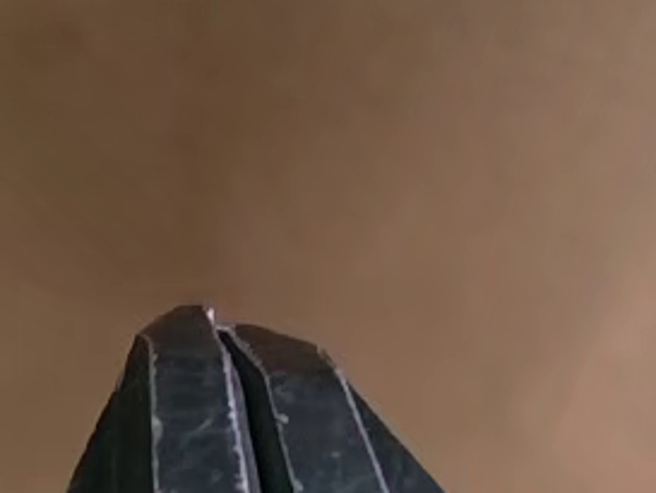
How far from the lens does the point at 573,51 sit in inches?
3.89

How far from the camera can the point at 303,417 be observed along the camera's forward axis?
0.072 meters

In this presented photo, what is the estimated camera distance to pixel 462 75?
0.315 ft

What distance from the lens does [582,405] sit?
130 millimetres

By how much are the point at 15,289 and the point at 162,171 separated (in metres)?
0.020

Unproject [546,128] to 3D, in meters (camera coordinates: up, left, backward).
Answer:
(0.012, -0.022, -0.102)

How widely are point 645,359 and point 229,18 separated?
0.240 feet

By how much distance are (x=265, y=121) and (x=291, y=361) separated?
2.5 cm

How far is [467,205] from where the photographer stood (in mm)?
105

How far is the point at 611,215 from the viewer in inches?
4.42

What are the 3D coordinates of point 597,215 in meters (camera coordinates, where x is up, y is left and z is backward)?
(0.003, -0.029, -0.111)

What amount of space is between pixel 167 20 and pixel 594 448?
8.6cm

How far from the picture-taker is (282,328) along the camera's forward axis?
0.107m

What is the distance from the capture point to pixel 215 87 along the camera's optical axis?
0.089m

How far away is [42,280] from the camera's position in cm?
9.5

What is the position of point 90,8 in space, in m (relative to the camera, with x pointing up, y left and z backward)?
(0.021, 0.021, -0.083)

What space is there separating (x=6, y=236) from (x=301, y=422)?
0.128ft

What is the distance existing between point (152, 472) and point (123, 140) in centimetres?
3.7
